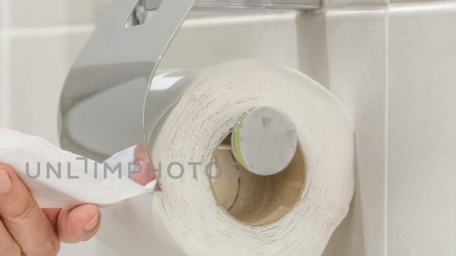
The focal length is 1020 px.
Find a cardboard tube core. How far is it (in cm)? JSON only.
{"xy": [258, 189], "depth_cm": 48.9}
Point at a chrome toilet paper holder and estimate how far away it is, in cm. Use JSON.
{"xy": [154, 23], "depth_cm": 45.3}
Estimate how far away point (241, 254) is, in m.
0.45
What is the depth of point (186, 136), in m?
0.44
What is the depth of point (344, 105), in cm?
48.2
